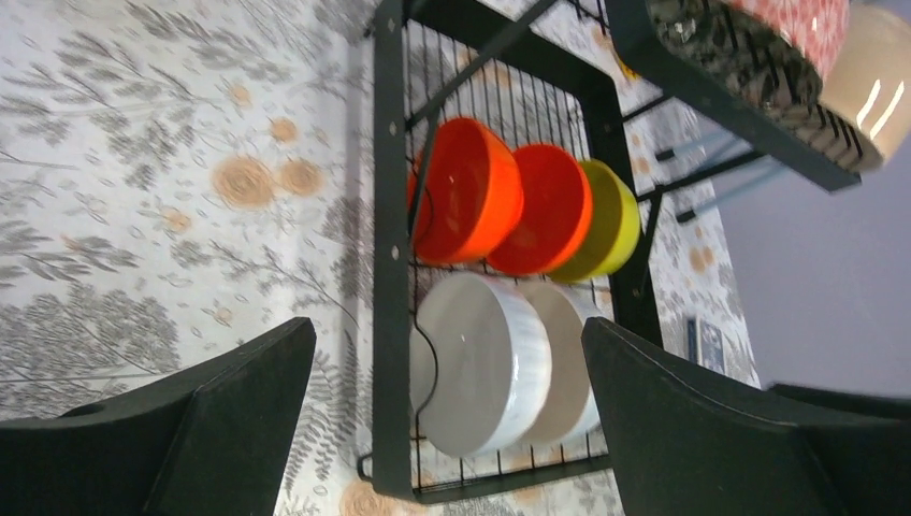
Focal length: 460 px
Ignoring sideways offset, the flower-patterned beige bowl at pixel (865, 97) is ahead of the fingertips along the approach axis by 16 cm.
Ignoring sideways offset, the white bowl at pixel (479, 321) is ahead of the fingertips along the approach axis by 8 cm.
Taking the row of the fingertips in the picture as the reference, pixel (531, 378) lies below it.
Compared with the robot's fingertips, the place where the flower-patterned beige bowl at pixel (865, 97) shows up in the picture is higher.
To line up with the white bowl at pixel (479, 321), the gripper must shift right.
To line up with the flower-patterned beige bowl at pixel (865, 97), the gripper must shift right.
